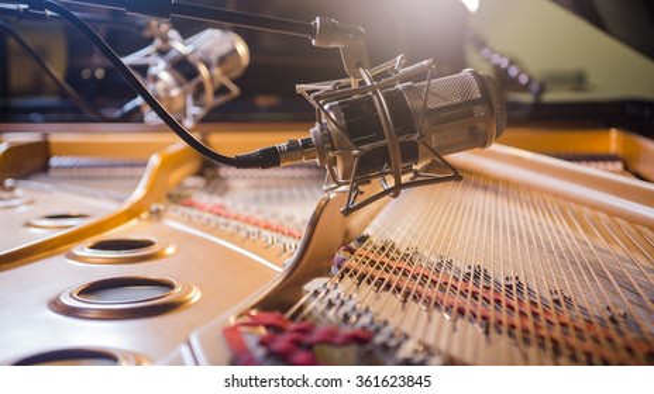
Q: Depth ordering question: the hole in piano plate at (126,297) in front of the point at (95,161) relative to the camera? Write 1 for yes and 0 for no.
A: 1
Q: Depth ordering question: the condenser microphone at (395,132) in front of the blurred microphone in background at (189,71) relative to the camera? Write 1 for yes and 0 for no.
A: 1
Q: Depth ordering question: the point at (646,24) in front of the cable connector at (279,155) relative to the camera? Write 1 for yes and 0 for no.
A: 0
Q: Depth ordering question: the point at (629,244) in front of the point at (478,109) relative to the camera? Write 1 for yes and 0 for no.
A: 0
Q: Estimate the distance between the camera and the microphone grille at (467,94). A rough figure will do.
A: 90 centimetres
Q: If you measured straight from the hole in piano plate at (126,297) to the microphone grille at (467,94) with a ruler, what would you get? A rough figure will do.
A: 37 centimetres
